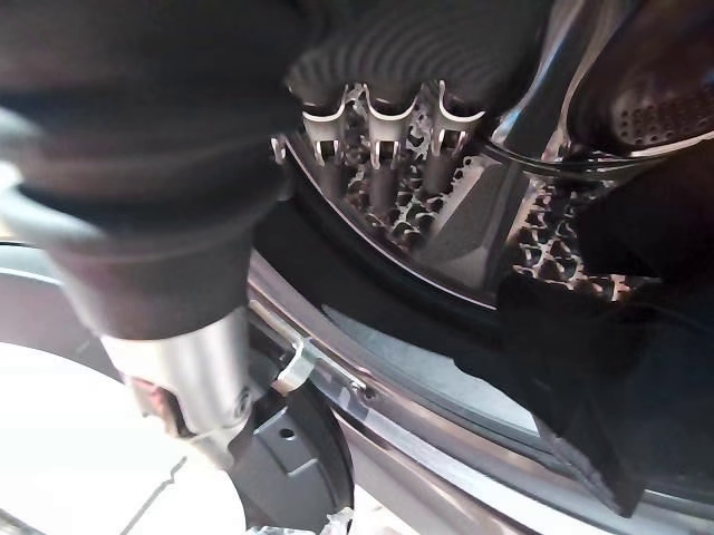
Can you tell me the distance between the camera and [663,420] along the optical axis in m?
0.118

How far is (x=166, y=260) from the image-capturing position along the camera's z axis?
0.208 feet

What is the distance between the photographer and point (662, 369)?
0.124 m

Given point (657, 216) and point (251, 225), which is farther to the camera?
point (657, 216)

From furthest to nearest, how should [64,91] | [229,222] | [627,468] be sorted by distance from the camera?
[627,468], [229,222], [64,91]

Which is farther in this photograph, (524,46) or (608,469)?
(608,469)

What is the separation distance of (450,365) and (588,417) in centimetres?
8.9

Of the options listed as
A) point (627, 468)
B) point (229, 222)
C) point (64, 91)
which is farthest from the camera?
point (627, 468)

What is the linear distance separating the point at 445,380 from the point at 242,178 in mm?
188

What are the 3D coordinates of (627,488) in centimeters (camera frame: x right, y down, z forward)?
(9.9, 7.1, 12.1)

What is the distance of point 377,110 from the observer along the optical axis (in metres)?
0.117

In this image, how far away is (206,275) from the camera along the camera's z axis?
0.233ft

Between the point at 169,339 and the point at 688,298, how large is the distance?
17.6 cm

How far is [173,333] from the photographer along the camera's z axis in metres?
0.076

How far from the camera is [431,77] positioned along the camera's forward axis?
74 millimetres

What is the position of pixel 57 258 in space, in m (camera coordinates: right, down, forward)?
(-0.047, -0.004, 0.059)

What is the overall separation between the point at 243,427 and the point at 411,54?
0.340ft

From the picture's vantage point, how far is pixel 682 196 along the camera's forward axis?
0.148 metres

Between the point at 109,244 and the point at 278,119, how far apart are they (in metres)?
0.035

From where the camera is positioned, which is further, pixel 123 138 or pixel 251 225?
pixel 251 225

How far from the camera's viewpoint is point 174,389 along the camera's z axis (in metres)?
0.086

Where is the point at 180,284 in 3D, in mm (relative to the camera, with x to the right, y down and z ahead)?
(-31, 0, 69)

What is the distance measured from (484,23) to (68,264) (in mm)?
84
